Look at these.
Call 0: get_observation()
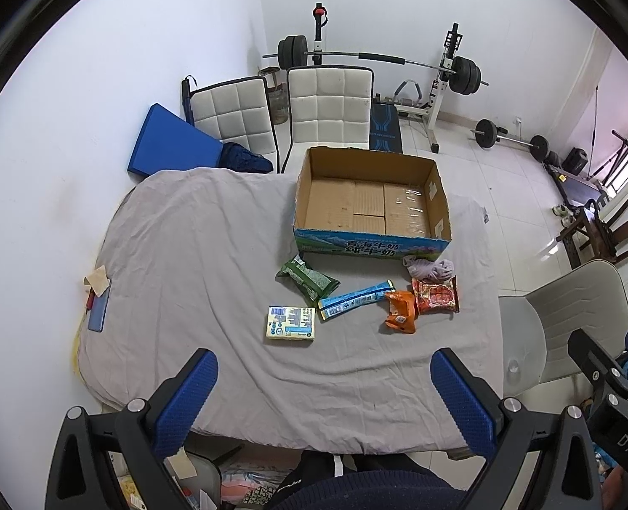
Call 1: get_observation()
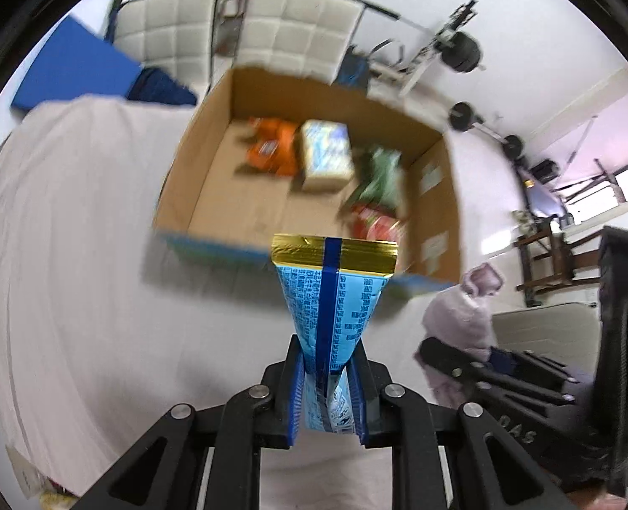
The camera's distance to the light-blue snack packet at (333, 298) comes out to 7.6 centimeters.
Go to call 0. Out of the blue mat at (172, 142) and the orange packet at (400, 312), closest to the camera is the orange packet.
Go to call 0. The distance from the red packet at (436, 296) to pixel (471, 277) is 11.1 centimeters.
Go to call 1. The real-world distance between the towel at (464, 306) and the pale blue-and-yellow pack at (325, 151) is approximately 28.0 centimeters.
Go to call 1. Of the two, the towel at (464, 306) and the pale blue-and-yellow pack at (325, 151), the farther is the pale blue-and-yellow pack.
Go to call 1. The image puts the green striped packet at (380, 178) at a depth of 34.7 centimeters.
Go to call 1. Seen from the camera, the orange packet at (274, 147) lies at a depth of 32.4 centimeters.
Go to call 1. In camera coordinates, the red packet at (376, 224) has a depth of 34.2 centimeters.
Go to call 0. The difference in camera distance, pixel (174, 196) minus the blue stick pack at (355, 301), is 13.9 centimeters.
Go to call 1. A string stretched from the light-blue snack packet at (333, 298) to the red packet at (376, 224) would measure 28.3 centimeters.
